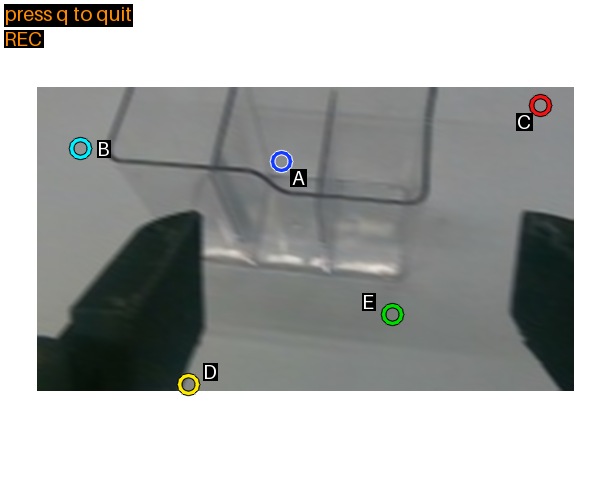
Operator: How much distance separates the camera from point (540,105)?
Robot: 32.8 cm
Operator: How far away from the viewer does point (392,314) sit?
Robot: 28.2 cm
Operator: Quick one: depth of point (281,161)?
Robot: 29.5 cm
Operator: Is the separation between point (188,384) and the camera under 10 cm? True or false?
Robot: false
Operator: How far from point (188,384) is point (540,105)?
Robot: 25.8 cm
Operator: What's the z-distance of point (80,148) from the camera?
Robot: 34.3 cm
